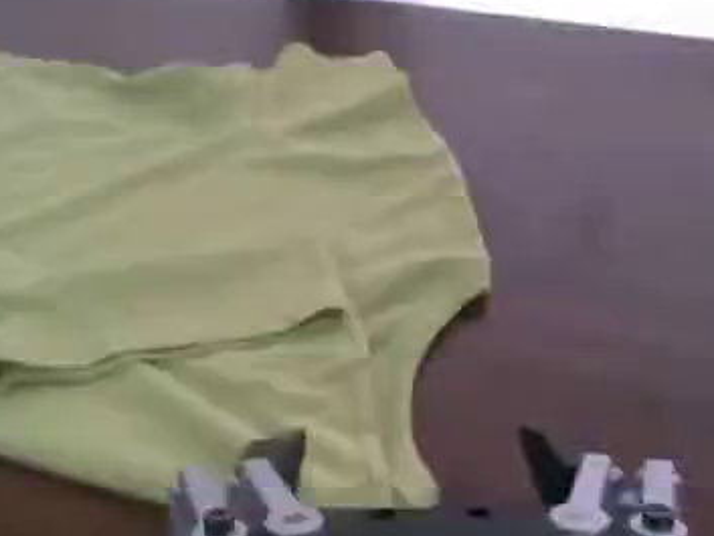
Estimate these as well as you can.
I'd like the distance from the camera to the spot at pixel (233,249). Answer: 0.355m
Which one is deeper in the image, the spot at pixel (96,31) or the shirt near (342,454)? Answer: the spot at pixel (96,31)
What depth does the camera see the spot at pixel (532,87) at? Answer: 0.497m
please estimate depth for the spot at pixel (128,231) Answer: 0.369m
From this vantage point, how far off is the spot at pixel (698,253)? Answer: 0.363m
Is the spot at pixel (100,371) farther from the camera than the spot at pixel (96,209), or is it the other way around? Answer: the spot at pixel (96,209)
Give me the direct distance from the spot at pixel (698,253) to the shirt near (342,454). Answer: 0.234m
